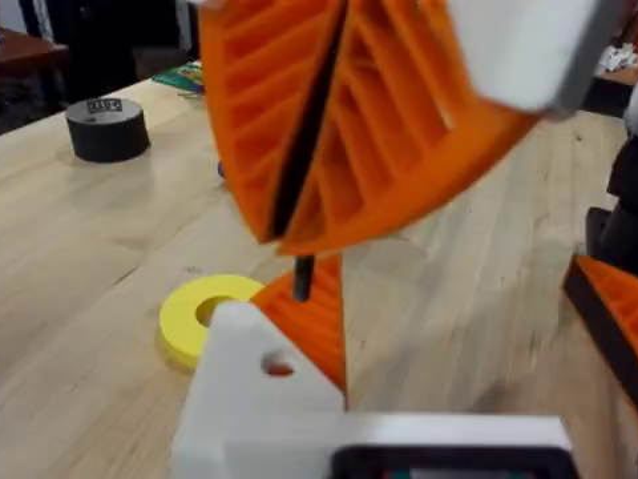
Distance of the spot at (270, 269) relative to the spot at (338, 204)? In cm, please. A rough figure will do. 33 centimeters.
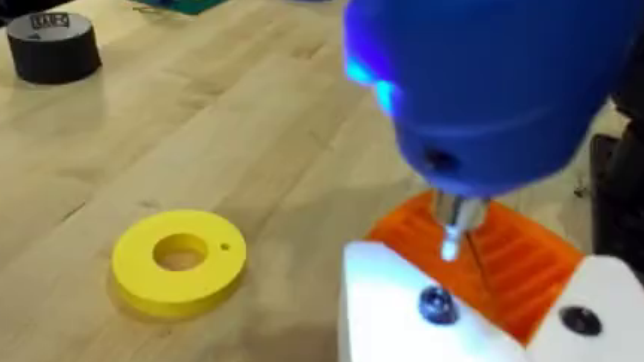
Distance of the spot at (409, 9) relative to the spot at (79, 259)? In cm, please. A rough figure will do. 36 centimeters.
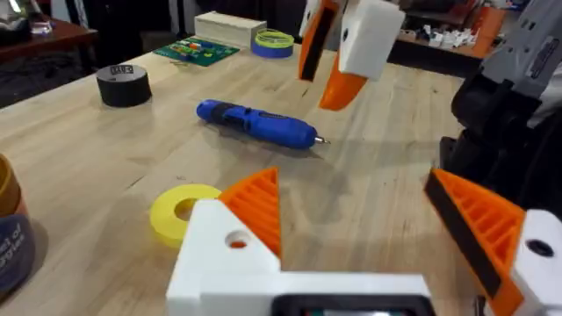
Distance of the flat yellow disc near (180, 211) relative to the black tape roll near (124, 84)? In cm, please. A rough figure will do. 30 centimeters.
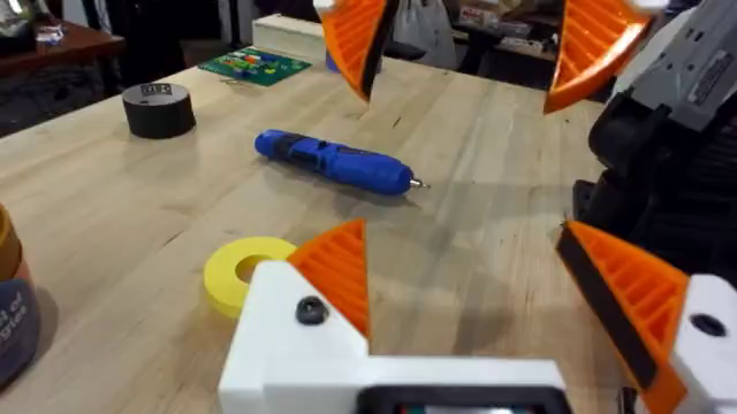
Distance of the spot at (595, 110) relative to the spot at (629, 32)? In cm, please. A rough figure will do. 72 centimeters.
